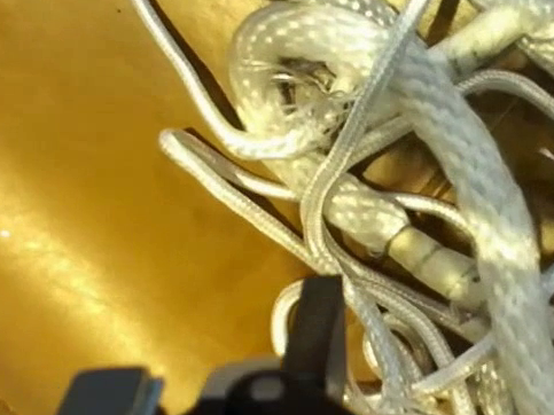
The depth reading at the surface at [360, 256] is thirty centimetres.
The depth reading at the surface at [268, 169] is thirty-one centimetres.
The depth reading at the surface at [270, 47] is twenty-nine centimetres.
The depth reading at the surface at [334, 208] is twenty-nine centimetres.
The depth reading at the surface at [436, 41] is thirty centimetres.
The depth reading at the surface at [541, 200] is twenty-nine centimetres.
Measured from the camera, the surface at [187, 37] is thirty-three centimetres away.
